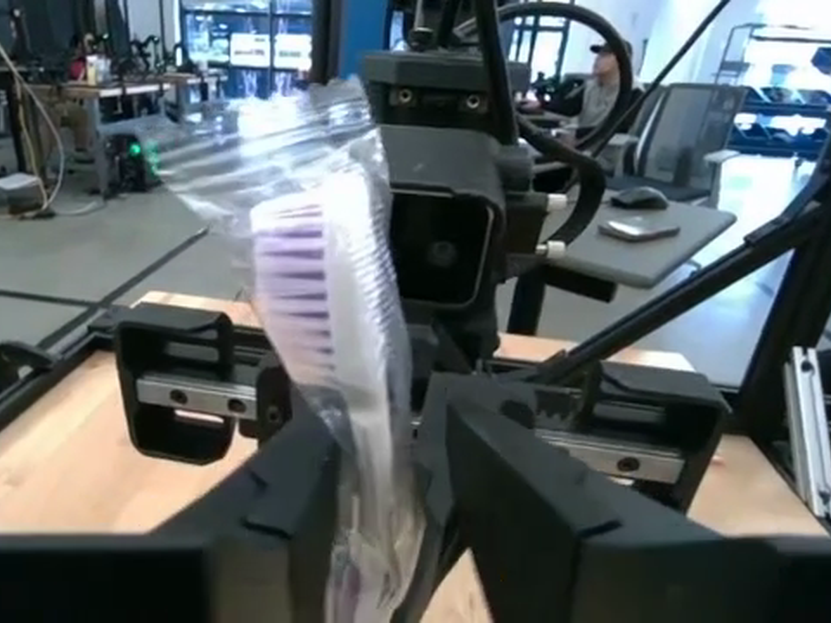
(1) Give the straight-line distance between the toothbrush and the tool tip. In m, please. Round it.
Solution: 0.04
